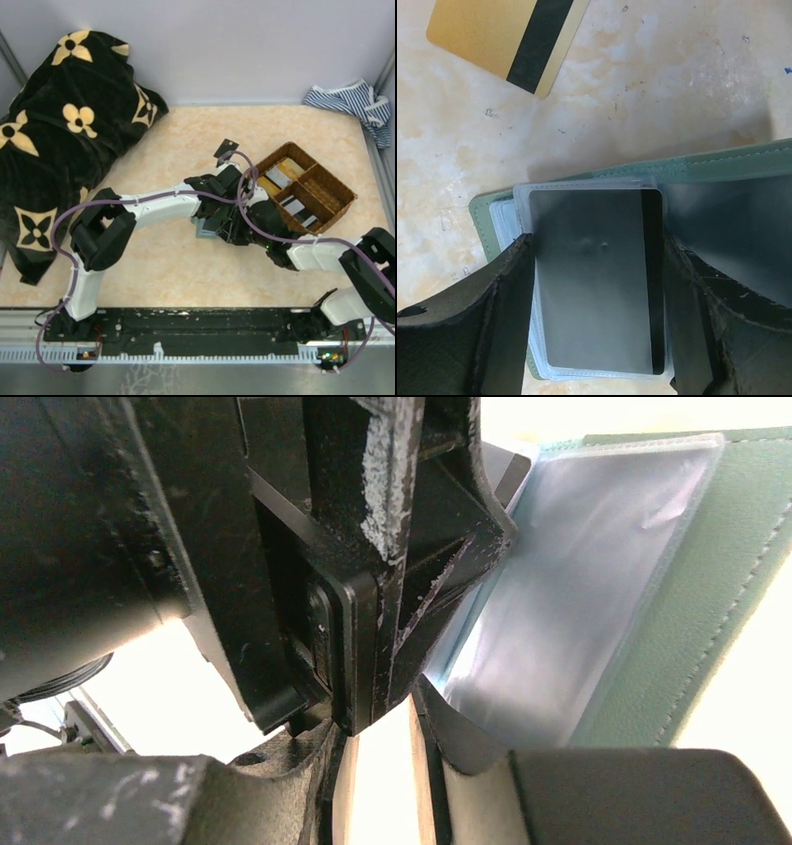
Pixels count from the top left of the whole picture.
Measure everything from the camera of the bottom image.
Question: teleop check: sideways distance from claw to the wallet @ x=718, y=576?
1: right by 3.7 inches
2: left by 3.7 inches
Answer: 1: right by 3.7 inches

